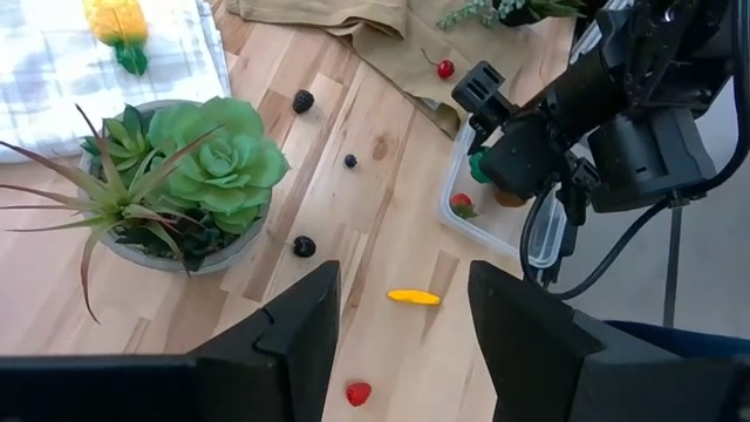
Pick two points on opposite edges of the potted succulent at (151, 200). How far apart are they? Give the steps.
True span ≈ 12.0 cm
Edges: (117, 116), (179, 270)
Span in the image = √((179 - 117)² + (270 - 116)²) = 166 px
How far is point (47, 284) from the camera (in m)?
0.341
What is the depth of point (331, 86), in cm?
47.4
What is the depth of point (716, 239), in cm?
205.6
